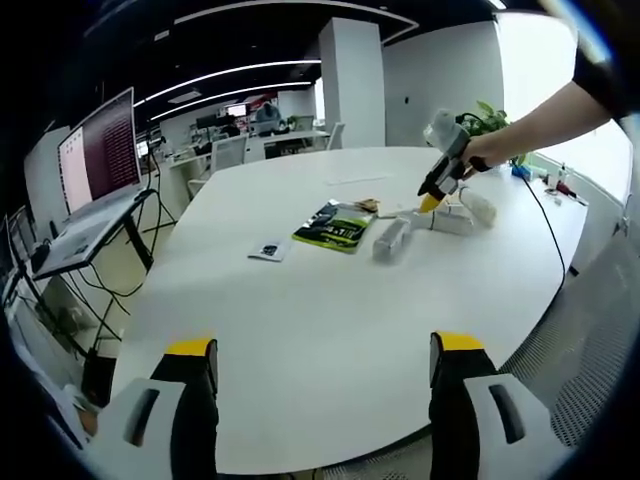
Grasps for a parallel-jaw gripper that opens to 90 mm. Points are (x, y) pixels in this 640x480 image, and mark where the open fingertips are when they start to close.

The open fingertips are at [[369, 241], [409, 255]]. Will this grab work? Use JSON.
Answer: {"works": true}

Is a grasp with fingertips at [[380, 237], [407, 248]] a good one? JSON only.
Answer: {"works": true}

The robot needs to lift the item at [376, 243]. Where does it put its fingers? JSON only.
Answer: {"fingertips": [[374, 236], [413, 248]]}

